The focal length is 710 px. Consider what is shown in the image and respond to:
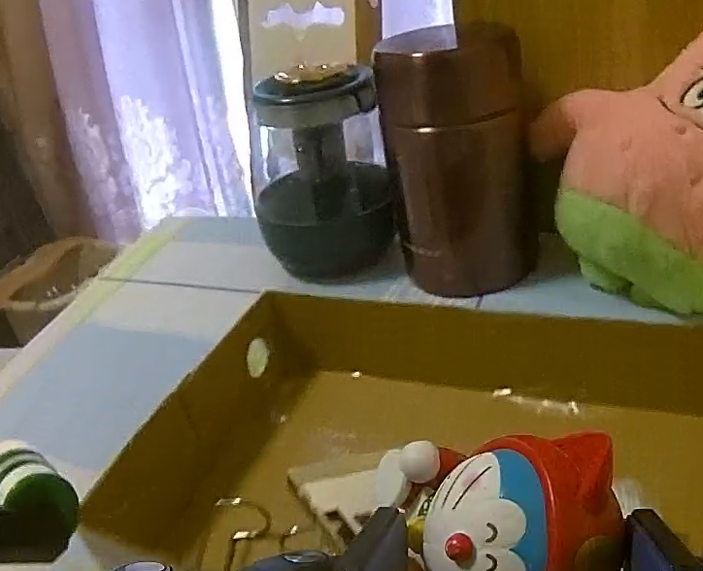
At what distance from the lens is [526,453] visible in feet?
0.41

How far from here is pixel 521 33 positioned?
21.39 inches

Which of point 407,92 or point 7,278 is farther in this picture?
point 7,278

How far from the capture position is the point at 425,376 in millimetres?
463

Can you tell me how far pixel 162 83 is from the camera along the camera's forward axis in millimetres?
1739

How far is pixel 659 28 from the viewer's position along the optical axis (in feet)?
1.62

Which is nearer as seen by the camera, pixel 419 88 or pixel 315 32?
pixel 419 88

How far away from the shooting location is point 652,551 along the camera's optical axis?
0.334ft

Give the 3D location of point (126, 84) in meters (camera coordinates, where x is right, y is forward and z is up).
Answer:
(-0.601, 1.787, 0.518)

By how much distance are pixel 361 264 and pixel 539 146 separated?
0.17 metres

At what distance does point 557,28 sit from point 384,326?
0.27m

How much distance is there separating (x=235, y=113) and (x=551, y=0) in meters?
1.23

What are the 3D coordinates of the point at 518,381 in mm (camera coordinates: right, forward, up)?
(101, 432, -58)

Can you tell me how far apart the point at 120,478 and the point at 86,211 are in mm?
1913

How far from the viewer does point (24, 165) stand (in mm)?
2139

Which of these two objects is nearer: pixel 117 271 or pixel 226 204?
pixel 117 271

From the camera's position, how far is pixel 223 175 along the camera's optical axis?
177.4cm

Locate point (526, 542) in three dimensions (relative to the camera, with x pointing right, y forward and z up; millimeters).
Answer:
(29, 115, -43)

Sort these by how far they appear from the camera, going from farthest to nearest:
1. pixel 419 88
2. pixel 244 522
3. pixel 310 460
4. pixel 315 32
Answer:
1. pixel 315 32
2. pixel 419 88
3. pixel 310 460
4. pixel 244 522

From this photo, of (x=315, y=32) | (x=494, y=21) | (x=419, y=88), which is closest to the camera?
(x=419, y=88)

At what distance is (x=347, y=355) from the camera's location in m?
0.48

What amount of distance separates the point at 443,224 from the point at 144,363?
0.838 ft

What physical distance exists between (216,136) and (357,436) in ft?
4.62
